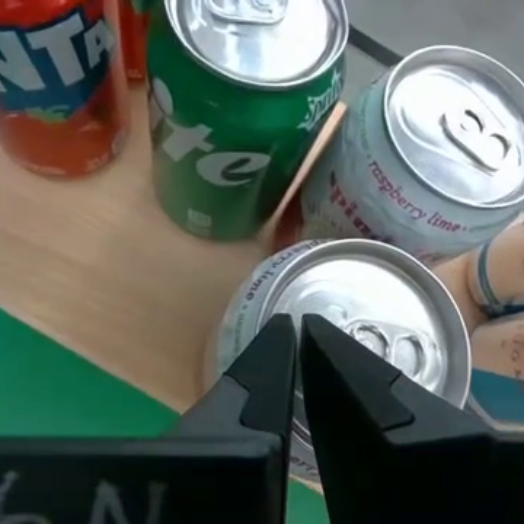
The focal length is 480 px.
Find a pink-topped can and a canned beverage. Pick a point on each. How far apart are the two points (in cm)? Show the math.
Pink-topped can: at (428, 172), depth ~ 13.3 cm
Canned beverage: at (248, 67), depth ~ 12.7 cm
Difference across the image ~ 5.8 cm
Depth difference = 13.3 - 12.7 = 0.6 cm
Total distance = sqrt(difference across the image**2 + depth difference**2) = sqrt(5.8**2 + 0.6**2) = 5.8 cm
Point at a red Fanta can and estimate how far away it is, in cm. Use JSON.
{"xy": [31, 50], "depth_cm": 14.3}
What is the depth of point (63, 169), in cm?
21.8
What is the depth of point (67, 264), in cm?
22.2
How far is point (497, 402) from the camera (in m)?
0.212
